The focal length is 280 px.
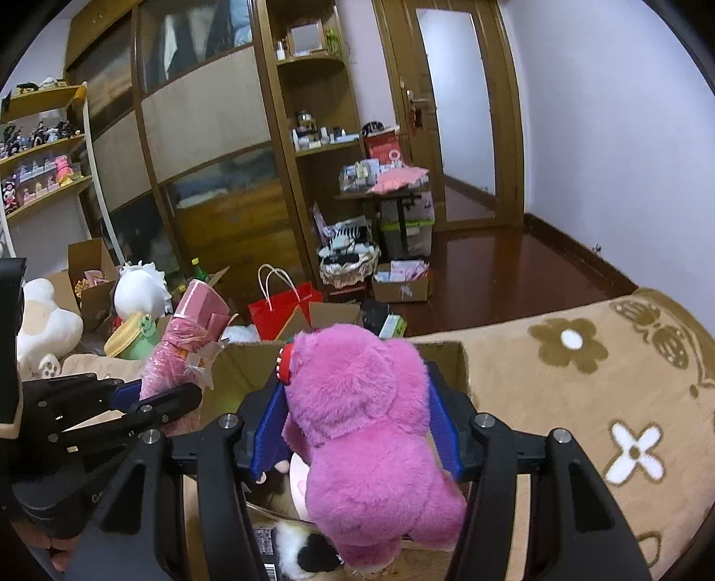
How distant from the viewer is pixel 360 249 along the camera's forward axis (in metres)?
1.204

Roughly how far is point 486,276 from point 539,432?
4.131 ft

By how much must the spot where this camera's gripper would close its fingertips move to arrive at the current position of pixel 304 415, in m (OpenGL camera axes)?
(-0.020, -0.007, 0.036)

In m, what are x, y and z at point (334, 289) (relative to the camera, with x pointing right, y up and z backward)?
(-0.098, 0.030, -1.190)

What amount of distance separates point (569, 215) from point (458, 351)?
5.672 feet

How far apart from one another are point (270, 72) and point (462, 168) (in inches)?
53.30

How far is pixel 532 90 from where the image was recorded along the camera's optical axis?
1.160 metres

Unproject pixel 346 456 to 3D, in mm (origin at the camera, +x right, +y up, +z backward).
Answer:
(-4, -55, -85)

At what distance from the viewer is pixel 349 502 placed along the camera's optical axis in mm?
73

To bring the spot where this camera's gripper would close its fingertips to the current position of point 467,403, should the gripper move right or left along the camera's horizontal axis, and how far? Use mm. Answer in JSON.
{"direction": "right", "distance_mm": 38}

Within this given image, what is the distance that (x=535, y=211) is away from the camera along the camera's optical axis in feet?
5.414

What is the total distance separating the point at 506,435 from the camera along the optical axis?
67 millimetres

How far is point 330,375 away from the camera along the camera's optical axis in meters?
0.095

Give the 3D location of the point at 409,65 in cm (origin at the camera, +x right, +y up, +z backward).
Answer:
(32.3, 141.8, -122.4)

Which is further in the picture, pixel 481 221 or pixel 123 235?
pixel 481 221

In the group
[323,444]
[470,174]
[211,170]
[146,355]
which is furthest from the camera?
[470,174]

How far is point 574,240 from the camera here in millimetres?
1276

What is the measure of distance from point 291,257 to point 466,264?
95.3 centimetres

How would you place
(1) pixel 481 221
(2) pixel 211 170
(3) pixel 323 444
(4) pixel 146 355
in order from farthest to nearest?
(1) pixel 481 221, (2) pixel 211 170, (4) pixel 146 355, (3) pixel 323 444

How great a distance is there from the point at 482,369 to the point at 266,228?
1203 millimetres

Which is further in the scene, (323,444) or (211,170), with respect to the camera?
(211,170)

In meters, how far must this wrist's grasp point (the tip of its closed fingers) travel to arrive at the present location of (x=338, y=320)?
0.668

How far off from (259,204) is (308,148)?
37.2 centimetres

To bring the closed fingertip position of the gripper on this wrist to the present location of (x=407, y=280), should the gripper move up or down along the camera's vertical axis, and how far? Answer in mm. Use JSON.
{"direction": "up", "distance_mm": 102}

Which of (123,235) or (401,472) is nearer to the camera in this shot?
(401,472)

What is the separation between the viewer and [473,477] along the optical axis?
0.062 m

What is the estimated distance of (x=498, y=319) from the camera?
3.461 feet
